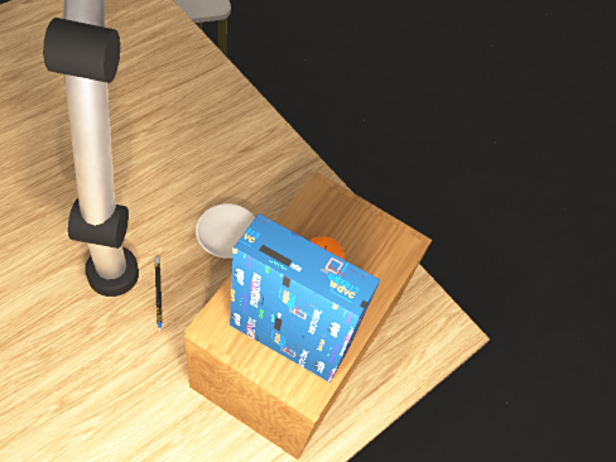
1. Measure the straight-line distance from the box at x=297, y=297 to the pen at x=158, y=292.
A: 19 cm
B: 49 cm
C: 11 cm
D: 30 cm
B
2. Depth check: is the box at x=297, y=297 in front of the bowl at x=222, y=229 from the camera's point of view?
A: No
B: Yes
B
3. how far is it the spot at x=524, y=128 to the bowl at x=222, y=229
A: 179 cm
B: 38 cm
C: 82 cm
A
4. Report the depth value at the pen at x=158, y=292.
A: 56 cm
B: 122 cm
B
5. Is the spot at x=309, y=186 set back farther from the camera than the spot at x=380, y=49?
A: No
B: Yes
A
6. i need the depth for the spot at x=524, y=128
A: 272 cm
B: 508 cm
A
7. What is the distance between the spot at x=380, y=49 and the spot at x=115, y=258, measured point to point?
A: 197 cm
B: 98 cm
C: 394 cm
A
8. What depth would a depth sensor at the camera report for the spot at x=313, y=226?
A: 107 cm
B: 16 cm
C: 57 cm
D: 30 cm
A
